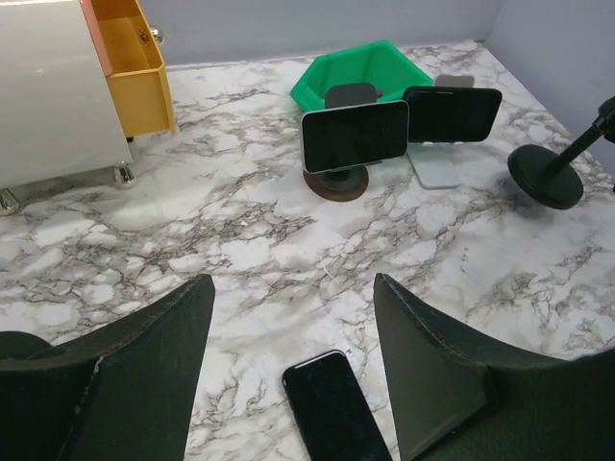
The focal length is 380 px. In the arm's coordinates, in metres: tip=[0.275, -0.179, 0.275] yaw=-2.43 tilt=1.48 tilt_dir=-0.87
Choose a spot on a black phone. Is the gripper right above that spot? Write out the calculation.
Black phone: pixel (338, 427)
Spot straight below the gripper: (251, 406)
Offset right in the picture ≈ 0.084 m
Offset up in the picture ≈ -0.018 m
Picture right, in the arm's axes = (cos(yaw), sin(yaw)) = (cos(-2.43), sin(-2.43)) = (-0.757, -0.653)
Picture up, in the arm's axes = (-sin(yaw), cos(yaw)) = (0.653, -0.757)
Move = offset right * picture right + offset up * picture up = 0.084 * (-0.757, -0.653) + (-0.018) * (0.653, -0.757) = (-0.075, -0.041) m
Target = tip + move = (0.275, -0.179) + (-0.075, -0.041) = (0.200, -0.220) m
Distance to move = sqrt((-0.075)^2 + (-0.041)^2) = 0.085 m
Lined up (within 0.02 m)? 0.085 >= 0.02, so no
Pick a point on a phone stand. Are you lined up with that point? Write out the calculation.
Phone stand: pixel (344, 184)
Spot straight below the gripper: (251, 406)
Offset right in the picture ≈ 0.100 m
Offset up in the picture ≈ 0.282 m
Picture right, in the arm's axes = (cos(yaw), sin(yaw)) = (cos(-2.43), sin(-2.43)) = (-0.757, -0.653)
Picture up, in the arm's axes = (-sin(yaw), cos(yaw)) = (0.653, -0.757)
Move = offset right * picture right + offset up * picture up = 0.100 * (-0.757, -0.653) + 0.282 * (0.653, -0.757) = (0.108, -0.279) m
Target = tip + move = (0.275, -0.179) + (0.108, -0.279) = (0.383, -0.458) m
Distance to move = sqrt(0.108^2 + (-0.279)^2) = 0.299 m
Lined up (within 0.02 m)? 0.299 >= 0.02, so no
